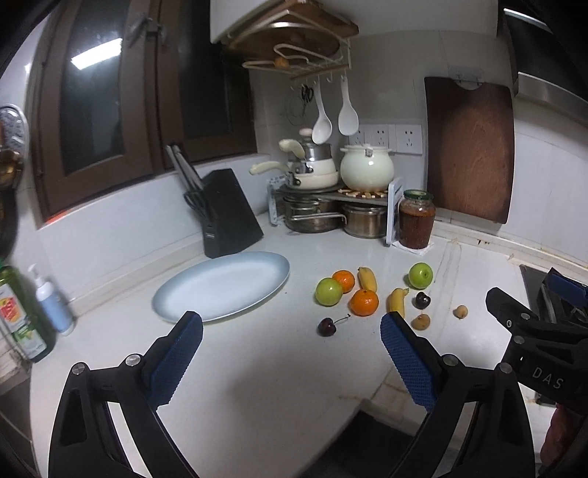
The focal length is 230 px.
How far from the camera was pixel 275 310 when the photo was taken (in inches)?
15.49

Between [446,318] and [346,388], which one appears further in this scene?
[446,318]

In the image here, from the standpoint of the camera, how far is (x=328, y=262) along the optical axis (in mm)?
528

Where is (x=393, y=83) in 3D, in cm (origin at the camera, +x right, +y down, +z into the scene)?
(30.9, -50.2, 49.1)

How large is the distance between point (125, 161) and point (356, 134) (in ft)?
2.277

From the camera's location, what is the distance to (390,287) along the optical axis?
414 millimetres

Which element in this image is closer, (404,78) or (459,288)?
(459,288)

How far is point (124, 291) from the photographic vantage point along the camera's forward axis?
18.52 inches

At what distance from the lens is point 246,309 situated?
40.1 centimetres

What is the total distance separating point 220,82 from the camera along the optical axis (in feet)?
1.915

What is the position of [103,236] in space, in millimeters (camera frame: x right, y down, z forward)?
(-464, -32, 413)

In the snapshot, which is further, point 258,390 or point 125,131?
point 125,131

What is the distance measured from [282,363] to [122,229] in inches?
19.30

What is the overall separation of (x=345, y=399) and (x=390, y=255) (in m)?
0.390

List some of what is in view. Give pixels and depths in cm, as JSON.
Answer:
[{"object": "jar", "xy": [416, 218], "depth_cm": 49.5}, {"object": "black knife block", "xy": [230, 213], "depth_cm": 56.4}, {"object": "wooden cutting board", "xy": [469, 147], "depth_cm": 41.4}, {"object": "empty pale blue oval plate", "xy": [220, 285], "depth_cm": 47.6}, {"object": "pot rack", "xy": [330, 198], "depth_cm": 59.9}]

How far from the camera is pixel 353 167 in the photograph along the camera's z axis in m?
0.562

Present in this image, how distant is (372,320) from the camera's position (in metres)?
0.343

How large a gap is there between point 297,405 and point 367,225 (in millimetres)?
501
